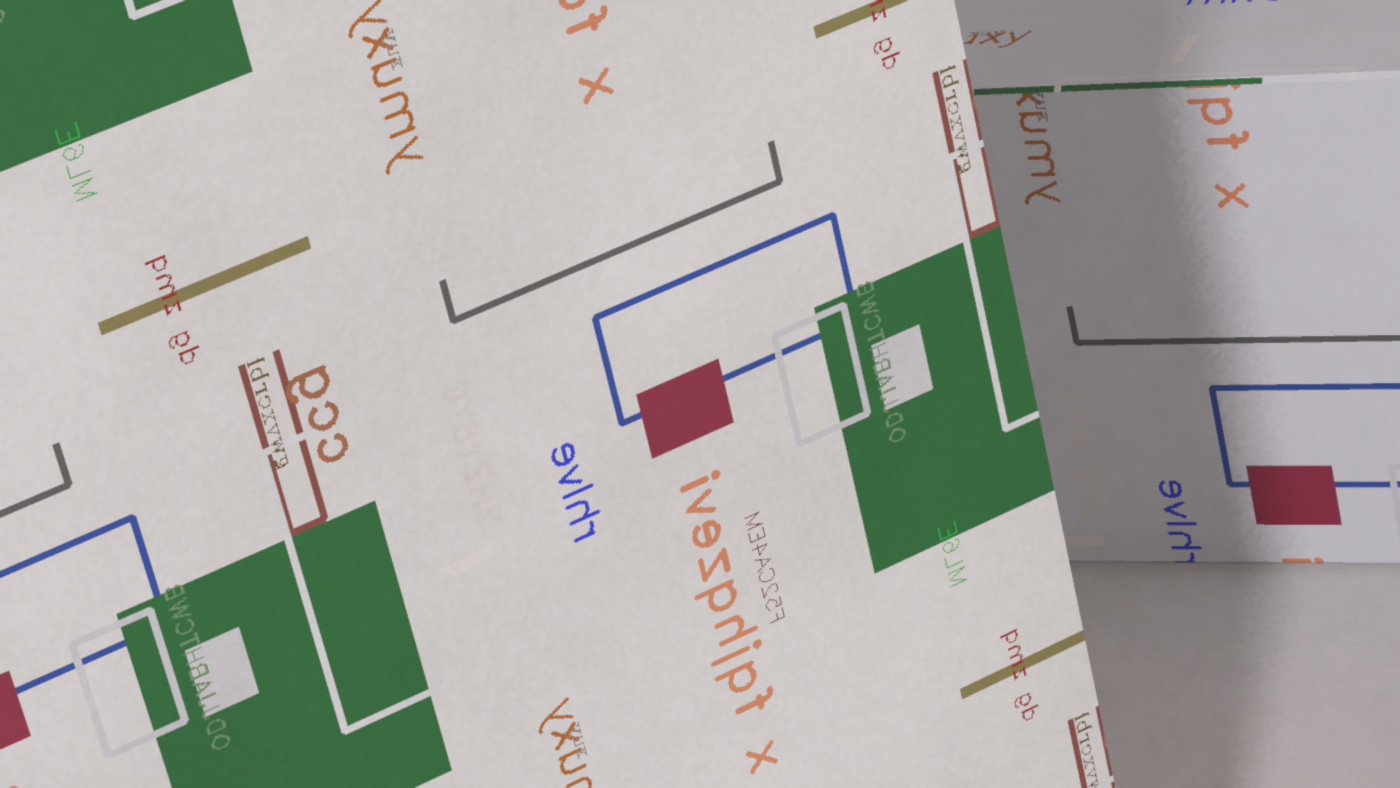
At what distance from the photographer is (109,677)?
1.382 ft

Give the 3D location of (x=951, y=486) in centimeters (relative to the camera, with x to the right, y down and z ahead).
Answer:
(2.6, 1.0, 46.0)

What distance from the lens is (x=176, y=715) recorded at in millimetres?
426

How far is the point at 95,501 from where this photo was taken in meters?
0.415

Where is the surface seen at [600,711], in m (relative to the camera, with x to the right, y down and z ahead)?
(-0.010, 0.032, 0.449)

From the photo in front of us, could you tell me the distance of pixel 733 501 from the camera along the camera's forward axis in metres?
0.448

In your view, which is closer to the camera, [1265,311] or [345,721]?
[345,721]

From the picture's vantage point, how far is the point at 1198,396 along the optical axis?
0.619 metres

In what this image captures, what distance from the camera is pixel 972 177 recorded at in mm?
449

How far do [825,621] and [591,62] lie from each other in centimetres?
6.9

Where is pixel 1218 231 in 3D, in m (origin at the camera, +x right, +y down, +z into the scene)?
(0.071, -0.022, 0.605)

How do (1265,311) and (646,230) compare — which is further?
(1265,311)

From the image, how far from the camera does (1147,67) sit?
0.602 meters

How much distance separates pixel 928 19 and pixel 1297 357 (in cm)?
18.2

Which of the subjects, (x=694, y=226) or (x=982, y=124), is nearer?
(x=694, y=226)

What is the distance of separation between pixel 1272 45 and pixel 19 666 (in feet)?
0.796

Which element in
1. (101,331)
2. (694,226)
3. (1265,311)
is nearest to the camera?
(101,331)

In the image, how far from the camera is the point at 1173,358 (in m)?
0.617

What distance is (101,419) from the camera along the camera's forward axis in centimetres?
41.2

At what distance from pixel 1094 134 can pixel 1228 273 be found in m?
0.027

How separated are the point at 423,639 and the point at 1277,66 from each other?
200 millimetres

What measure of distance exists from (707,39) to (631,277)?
0.025m

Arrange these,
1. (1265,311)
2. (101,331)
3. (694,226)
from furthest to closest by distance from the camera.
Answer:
(1265,311), (694,226), (101,331)
